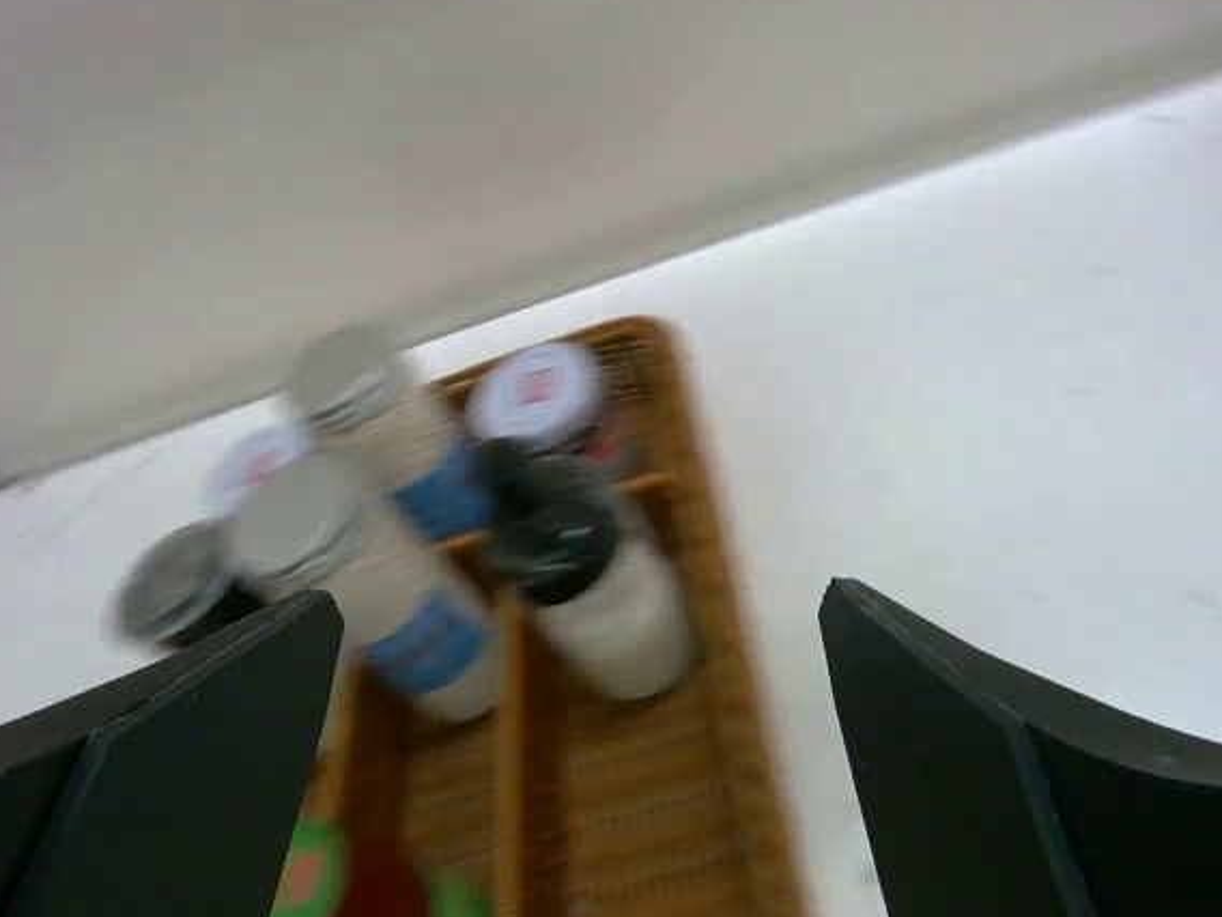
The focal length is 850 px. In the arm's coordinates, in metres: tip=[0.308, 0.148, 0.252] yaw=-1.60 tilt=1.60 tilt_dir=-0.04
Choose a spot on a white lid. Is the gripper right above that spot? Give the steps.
White lid: at (543, 394)
Where the gripper would land: (813, 895)
Offset right in the image ≈ -0.079 m
Offset up in the image ≈ 0.219 m
Image right, in the arm's axes = (cos(yaw), sin(yaw)) = (cos(-1.60), sin(-1.60)) = (-0.029, -1.000)
Image up, in the arm's axes = (-sin(yaw), cos(yaw)) = (1.000, -0.029)
Move = offset right × image right + offset up × image up = -0.079 × (-0.029, -1.000) + 0.219 × (1.000, -0.029) = (0.221, 0.073) m
Goal = tip + move = (0.308, 0.148) + (0.221, 0.073) = (0.529, 0.221) m
Distance to move = √(0.221² + 0.073²) = 0.233 m
Lined up (within 0.02 m)? 0.233 ≥ 0.02, so no
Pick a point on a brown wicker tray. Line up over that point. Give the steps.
Brown wicker tray: at (624, 836)
Where the gripper would land: (813, 895)
Offset right in the image ≈ -0.083 m
Offset up in the image ≈ 0.046 m
Image right, in the arm's axes = (cos(yaw), sin(yaw)) = (cos(-1.60), sin(-1.60)) = (-0.029, -1.000)
Image up, in the arm's axes = (-sin(yaw), cos(yaw)) = (1.000, -0.029)
Move = offset right × image right + offset up × image up = -0.083 × (-0.029, -1.000) + 0.046 × (1.000, -0.029) = (0.048, 0.082) m
Goal = tip + move = (0.308, 0.148) + (0.048, 0.082) = (0.356, 0.230) m
Distance to move = √(0.048² + 0.082²) = 0.095 m
Lined up before the move (within 0.02 m)? 0.095 ≥ 0.02, so no
